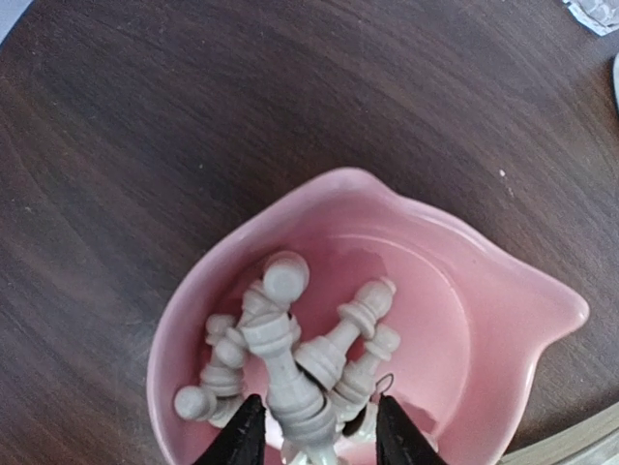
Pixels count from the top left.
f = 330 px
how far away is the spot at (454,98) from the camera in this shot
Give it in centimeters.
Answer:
Depth: 13 centimeters.
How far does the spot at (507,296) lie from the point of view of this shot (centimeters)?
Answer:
It's roughly 9 centimeters from the lens.
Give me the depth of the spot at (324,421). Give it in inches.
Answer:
About 3 inches.
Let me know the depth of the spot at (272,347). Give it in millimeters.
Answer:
The spot at (272,347) sits about 85 millimeters away.
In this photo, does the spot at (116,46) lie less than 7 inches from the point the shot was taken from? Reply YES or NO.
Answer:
YES
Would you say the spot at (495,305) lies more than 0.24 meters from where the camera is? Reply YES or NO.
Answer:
NO
